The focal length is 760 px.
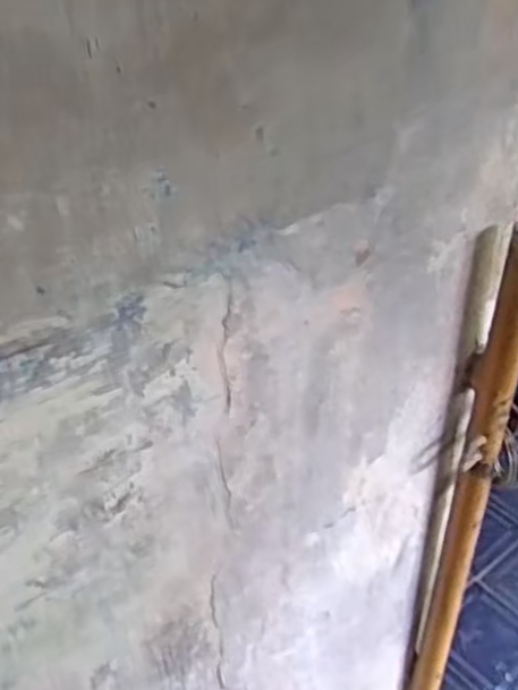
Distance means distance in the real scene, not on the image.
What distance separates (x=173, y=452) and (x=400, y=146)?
0.277 meters

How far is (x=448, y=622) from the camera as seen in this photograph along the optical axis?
3.415 feet

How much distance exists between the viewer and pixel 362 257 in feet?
1.914

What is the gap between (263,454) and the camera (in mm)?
632

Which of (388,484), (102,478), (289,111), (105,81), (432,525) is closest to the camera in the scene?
(105,81)

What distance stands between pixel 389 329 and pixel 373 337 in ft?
0.070

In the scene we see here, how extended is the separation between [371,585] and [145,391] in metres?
0.510

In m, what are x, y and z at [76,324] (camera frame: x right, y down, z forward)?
(-0.104, -0.012, 0.435)

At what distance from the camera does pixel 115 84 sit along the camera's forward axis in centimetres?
38.3

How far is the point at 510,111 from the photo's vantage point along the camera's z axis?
637mm

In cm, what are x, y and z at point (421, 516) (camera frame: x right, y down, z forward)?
(19.0, 20.0, 90.4)

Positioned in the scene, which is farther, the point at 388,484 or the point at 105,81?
the point at 388,484

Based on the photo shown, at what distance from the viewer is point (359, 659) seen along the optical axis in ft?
3.186

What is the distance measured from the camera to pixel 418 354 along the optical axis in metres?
0.717

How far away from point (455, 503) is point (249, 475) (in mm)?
357

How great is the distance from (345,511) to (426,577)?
0.276 m

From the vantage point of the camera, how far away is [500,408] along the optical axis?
2.574 ft

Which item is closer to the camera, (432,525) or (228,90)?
(228,90)

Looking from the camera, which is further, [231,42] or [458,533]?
[458,533]

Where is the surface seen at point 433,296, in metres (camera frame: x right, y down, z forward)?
(0.158, -0.045, 0.690)

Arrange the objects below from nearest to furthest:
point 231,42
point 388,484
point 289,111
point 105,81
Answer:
point 105,81
point 231,42
point 289,111
point 388,484

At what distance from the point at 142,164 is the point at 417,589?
754mm

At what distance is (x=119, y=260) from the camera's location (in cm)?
43.4
